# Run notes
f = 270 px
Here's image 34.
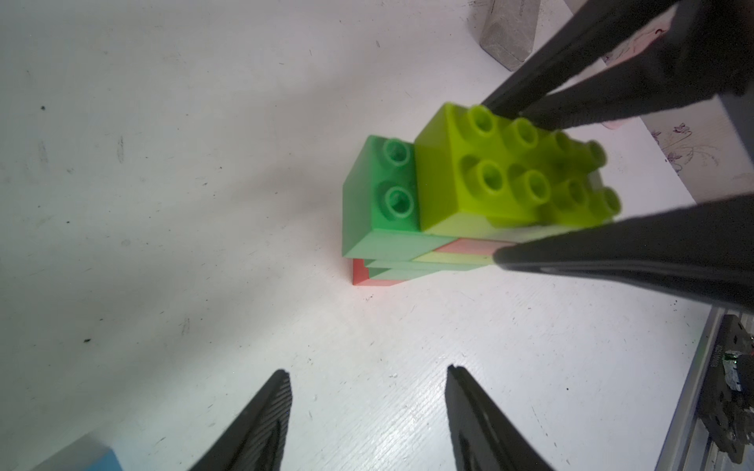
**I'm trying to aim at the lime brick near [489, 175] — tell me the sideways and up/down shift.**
3.3 cm to the right and 6.8 cm up

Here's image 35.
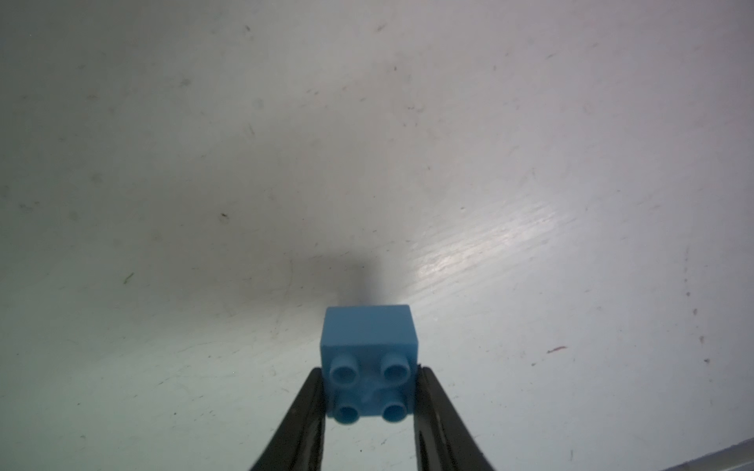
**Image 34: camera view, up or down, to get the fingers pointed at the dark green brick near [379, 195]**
Up

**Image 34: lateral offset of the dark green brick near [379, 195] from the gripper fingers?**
0.2 cm to the right

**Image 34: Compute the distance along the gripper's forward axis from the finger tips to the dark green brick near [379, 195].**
1.7 cm

